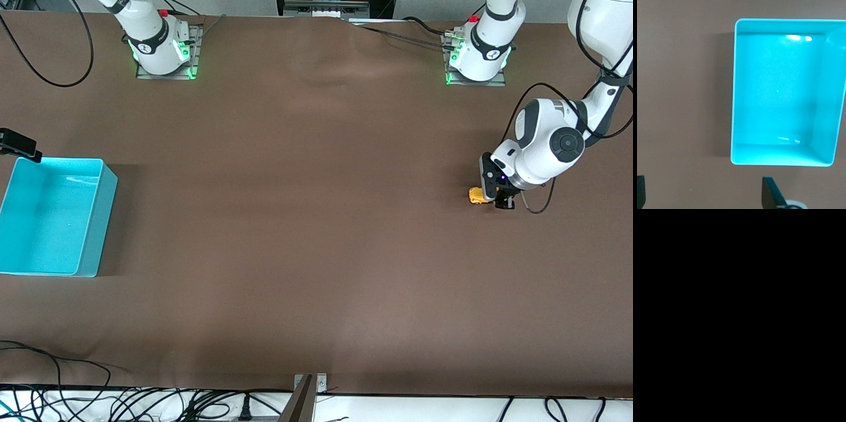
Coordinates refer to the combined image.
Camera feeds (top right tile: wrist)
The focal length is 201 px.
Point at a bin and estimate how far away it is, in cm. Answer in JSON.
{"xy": [789, 92], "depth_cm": 52.7}
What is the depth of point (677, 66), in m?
0.520
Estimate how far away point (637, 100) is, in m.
0.544
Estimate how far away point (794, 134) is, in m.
0.552
